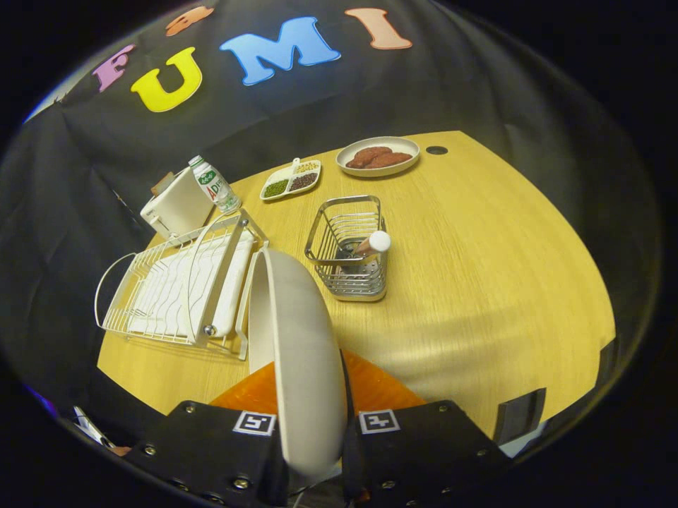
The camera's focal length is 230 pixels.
Q1. Find the real distance, not the image one, between the white toaster @ (176, 207) and the small bottle @ (215, 185).
A1. around 116 mm

Q2. the wooden table @ (486, 282) vs point (187, 327), which is further away
A2. the wooden table @ (486, 282)

Q3. I need to know: is the white plate @ (294, 338) nearer the camera than the white toaster @ (176, 207) is?
A3. yep

Q4. in the picture how much farther away the small bottle @ (215, 185) is than point (352, 389)
A4. around 385 mm

Q5. Can you tell me which is farther away, the orange mat @ (382, 387) or point (445, 322)?
A5. point (445, 322)

Q6. Camera distance of point (181, 138)?
A6. around 581 mm

Q7. Give me the range from the camera to point (224, 171).
A7. around 736 mm

